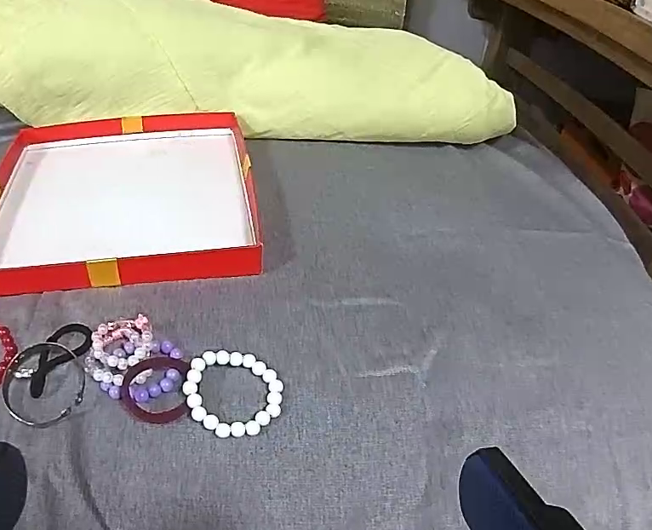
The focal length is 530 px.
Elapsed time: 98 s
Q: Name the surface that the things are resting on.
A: A grey fabric surface
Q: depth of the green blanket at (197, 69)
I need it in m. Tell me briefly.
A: The green blanket at (197, 69) has a depth from the camera of 0.590 m.
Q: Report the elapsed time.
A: The elapsed time is 98 seconds.
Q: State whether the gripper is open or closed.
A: Open
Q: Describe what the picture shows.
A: An open red box with a white inside and a group of bracelets and bangles lie on grey fabric, with a light green cushion-like item behind them and dark gripper tips at the bottom edge.
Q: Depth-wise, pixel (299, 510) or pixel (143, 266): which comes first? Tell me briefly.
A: The nearer to the camera, of pixel (299, 510) and pixel (143, 266), is pixel (299, 510).
